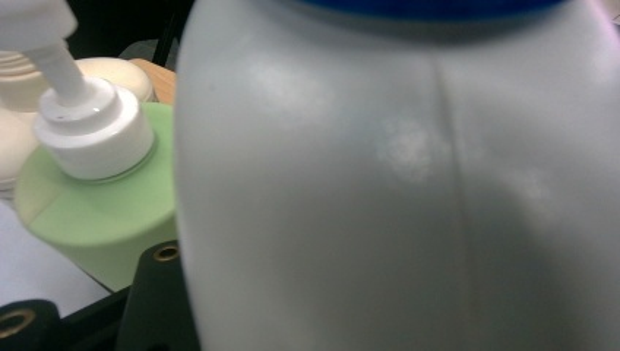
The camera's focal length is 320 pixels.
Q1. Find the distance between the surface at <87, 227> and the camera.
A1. 11.6 cm

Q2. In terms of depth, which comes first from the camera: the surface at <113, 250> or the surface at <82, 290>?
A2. the surface at <113, 250>

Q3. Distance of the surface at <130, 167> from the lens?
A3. 12.2 cm

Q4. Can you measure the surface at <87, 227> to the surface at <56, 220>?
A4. 1.3 cm

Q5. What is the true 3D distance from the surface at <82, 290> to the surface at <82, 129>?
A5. 24.1 cm

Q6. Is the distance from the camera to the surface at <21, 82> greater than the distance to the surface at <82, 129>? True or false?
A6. true

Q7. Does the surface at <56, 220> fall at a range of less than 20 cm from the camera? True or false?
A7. true

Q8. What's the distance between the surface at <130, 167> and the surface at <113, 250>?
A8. 3.2 cm

